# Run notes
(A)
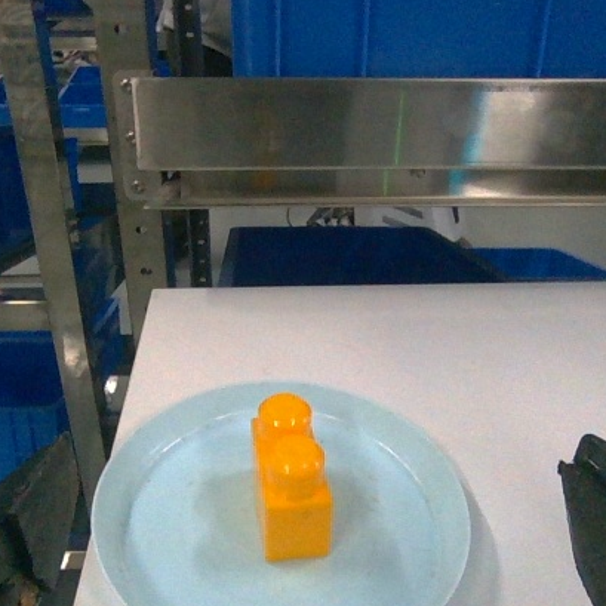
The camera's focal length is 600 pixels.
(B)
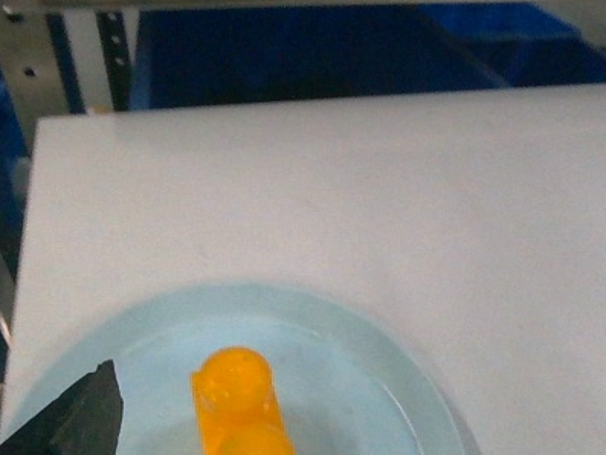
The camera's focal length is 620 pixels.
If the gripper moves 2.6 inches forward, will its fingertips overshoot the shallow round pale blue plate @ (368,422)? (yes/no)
no
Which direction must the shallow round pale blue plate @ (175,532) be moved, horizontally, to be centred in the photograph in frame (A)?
right
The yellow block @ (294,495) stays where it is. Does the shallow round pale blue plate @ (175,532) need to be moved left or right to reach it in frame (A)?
right
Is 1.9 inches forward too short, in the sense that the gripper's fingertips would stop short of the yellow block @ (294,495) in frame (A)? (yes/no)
yes
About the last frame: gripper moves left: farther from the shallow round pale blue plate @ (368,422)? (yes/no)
yes
